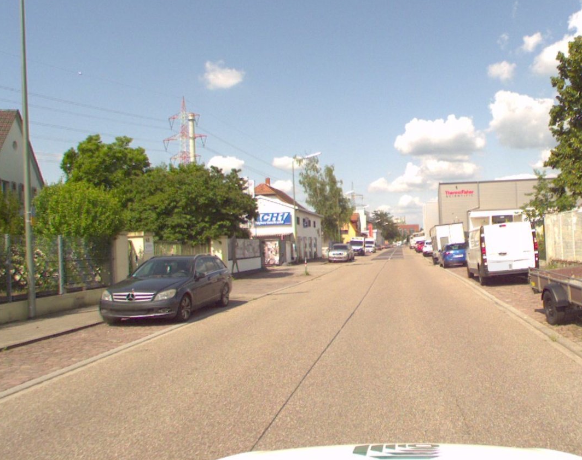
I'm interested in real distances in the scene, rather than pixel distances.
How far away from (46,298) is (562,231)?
56.9 ft

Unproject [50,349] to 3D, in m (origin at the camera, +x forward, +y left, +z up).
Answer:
(9.61, 3.83, -1.95)

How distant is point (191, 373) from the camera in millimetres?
6981

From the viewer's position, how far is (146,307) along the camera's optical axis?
462 inches

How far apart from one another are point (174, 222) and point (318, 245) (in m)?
30.8

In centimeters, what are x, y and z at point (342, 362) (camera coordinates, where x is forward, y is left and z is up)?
(680, -71, -169)

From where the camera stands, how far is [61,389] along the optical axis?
683 cm

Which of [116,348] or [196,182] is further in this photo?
[196,182]

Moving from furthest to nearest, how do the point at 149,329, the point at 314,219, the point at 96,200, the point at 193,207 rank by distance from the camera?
the point at 314,219 → the point at 193,207 → the point at 96,200 → the point at 149,329

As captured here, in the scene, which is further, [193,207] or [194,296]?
[193,207]

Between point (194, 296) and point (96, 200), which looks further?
point (96, 200)

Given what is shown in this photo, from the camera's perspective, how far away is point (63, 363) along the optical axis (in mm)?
8367

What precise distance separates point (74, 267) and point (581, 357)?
14566mm

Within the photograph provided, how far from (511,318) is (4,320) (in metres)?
10.7

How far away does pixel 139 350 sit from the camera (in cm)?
893

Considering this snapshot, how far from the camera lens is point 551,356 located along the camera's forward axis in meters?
6.37

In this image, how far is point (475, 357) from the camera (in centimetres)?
663

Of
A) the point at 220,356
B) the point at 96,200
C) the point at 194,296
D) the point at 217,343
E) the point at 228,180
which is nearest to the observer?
the point at 220,356

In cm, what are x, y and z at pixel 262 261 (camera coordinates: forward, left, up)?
(3395, 144, -195)

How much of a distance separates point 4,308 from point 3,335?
6.80ft

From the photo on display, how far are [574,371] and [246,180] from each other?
24698mm

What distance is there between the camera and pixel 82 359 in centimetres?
862

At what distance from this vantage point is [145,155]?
105ft
